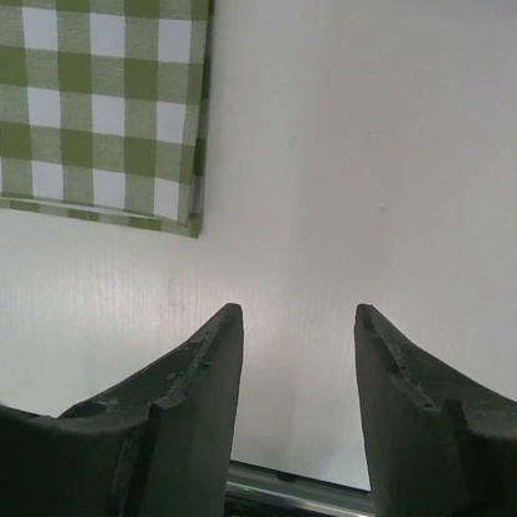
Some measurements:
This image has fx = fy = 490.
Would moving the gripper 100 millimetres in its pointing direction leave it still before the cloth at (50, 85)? Yes.
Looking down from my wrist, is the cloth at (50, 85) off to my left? Yes.
